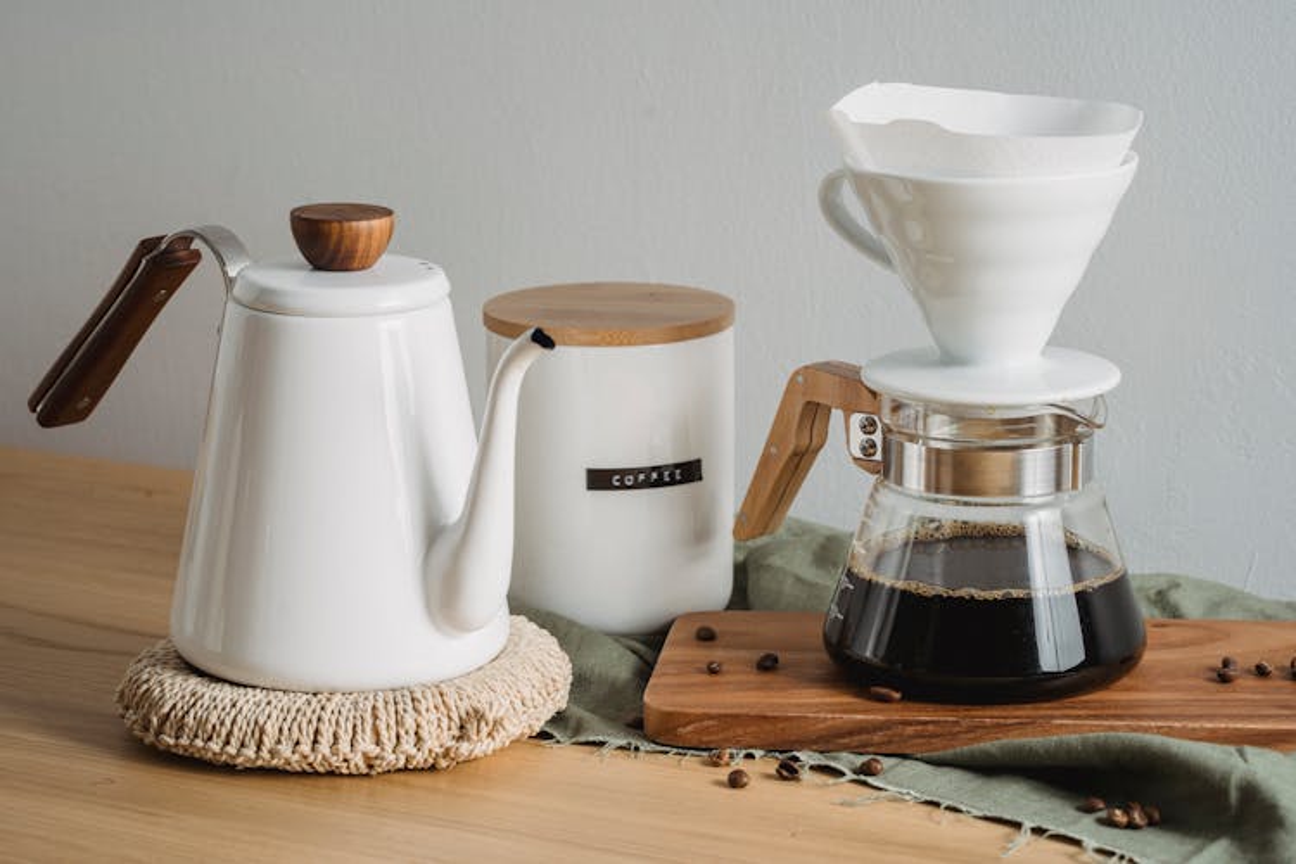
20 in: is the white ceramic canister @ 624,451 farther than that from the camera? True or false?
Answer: True
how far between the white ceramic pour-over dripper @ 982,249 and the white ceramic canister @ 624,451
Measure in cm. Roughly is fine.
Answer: About 22 cm
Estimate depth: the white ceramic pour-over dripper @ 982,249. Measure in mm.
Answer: About 998 mm
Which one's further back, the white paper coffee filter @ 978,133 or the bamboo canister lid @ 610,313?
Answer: The bamboo canister lid
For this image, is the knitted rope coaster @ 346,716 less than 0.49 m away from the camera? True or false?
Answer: False
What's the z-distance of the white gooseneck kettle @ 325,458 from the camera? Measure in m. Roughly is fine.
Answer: About 1.00 m
